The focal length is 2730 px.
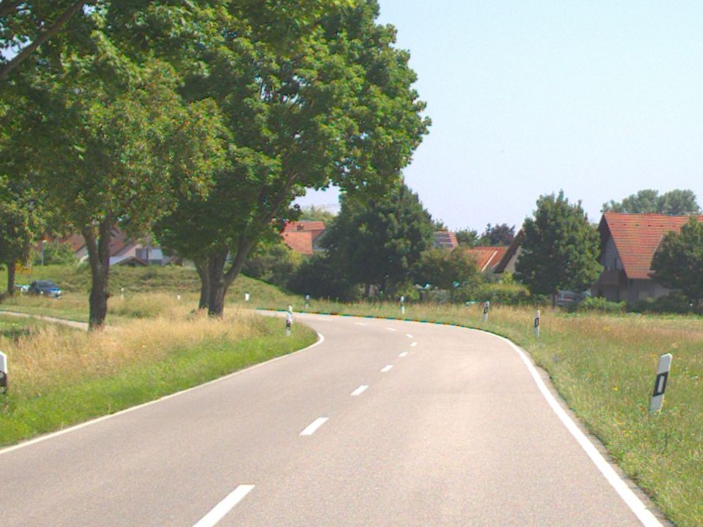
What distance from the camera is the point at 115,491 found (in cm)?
2109

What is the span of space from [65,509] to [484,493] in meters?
3.38

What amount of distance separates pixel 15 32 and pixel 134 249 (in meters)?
31.5

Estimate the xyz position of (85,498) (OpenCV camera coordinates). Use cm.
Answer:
(-194, 171, 2006)

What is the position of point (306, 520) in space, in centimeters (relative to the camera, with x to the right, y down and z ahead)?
(-31, 171, 1840)

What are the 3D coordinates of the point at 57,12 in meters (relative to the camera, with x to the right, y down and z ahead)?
(-4.42, -3.77, 41.76)

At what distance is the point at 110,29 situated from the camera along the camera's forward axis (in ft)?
128

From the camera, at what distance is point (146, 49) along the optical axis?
135 feet

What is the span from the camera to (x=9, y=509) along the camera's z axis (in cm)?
1947

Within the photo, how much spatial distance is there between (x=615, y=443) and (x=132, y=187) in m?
37.2

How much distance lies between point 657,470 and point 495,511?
12.5 ft

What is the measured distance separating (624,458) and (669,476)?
3658mm

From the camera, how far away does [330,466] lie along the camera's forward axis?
79.6ft

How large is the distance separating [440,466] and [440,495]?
12.6 ft

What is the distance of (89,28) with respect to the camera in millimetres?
37396

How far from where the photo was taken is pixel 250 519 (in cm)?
1846

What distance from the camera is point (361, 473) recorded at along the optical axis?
75.6 ft

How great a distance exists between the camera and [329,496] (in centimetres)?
2021
